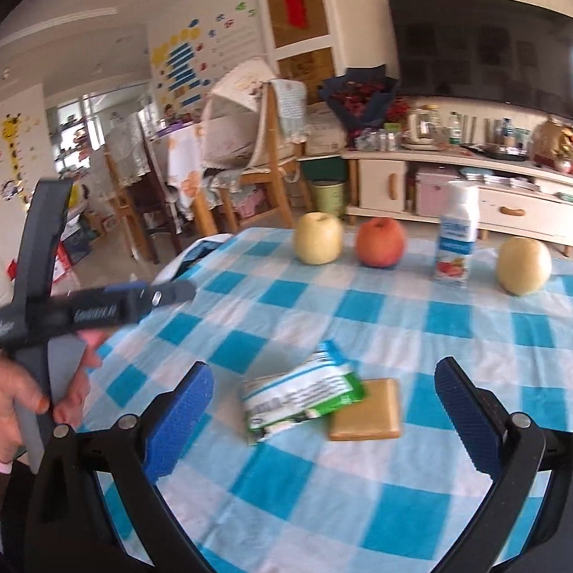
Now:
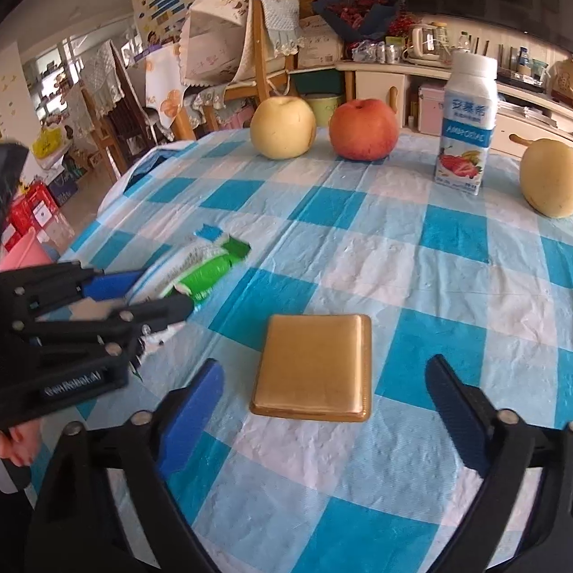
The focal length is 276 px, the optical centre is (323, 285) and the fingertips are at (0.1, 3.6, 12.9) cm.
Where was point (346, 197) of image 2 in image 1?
[373, 298]
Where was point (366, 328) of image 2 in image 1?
[395, 385]
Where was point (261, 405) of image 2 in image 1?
[334, 435]
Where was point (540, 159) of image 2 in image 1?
[510, 255]
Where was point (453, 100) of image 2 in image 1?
[445, 223]
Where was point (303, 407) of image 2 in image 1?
[361, 432]
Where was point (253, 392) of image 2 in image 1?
[328, 428]
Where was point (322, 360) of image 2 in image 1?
[370, 405]
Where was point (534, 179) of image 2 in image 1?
[506, 270]
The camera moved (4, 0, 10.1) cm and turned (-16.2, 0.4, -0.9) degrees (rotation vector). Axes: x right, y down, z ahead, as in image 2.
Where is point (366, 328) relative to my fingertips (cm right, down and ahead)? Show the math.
Same point in image 1: (395, 385)
Lens distortion: too large to triangulate
Depth ≈ 15.0 cm
Right of the camera = (x - centre x) · depth / focal length = (366 - 323) · 15.0 / 276 = 2.3 cm
Down from the camera = (y - centre y) · depth / focal length = (328 - 285) · 15.0 / 276 = 2.3 cm
Offset = (right, down, depth) - fingertips = (2.3, 2.3, 15.0) - (0.1, 3.6, 12.9) = (2.2, -1.3, 2.1) cm
Between the fingers? no
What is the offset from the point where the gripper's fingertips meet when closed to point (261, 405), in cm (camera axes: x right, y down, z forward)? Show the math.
Same point in image 1: (334, 435)
Lens distortion: too large to triangulate
Depth ≈ 12.7 cm
Right of the camera ≈ -3.1 cm
Down from the camera ≈ 6.0 cm
Offset = (right, down, depth) - fingertips = (-3.1, 6.0, 12.7) - (0.1, 3.6, 12.9) = (-3.2, 2.4, -0.2) cm
Between the fingers? no
